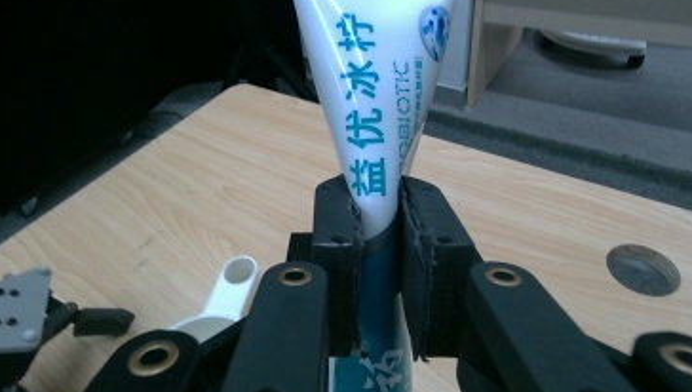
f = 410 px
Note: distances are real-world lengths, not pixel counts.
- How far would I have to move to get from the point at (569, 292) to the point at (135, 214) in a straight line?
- 42.5 cm
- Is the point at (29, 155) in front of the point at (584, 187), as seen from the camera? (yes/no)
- No
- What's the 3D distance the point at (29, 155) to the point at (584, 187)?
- 145.7 cm
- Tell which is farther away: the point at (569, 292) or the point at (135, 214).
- The point at (135, 214)
